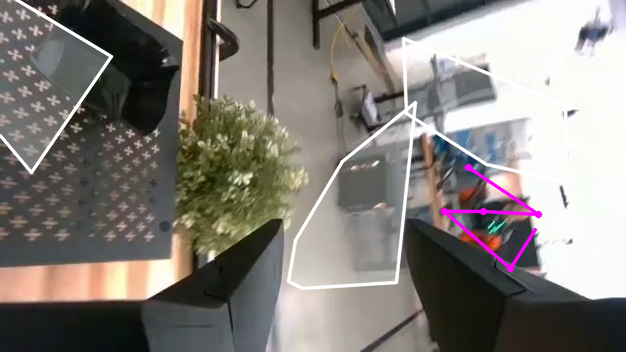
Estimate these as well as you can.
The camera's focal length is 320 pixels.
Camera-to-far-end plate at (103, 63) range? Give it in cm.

Depth: 25.9 cm.

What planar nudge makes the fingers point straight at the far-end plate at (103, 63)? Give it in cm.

18.9 cm to the left and 5.2 cm up, then it's aligned.

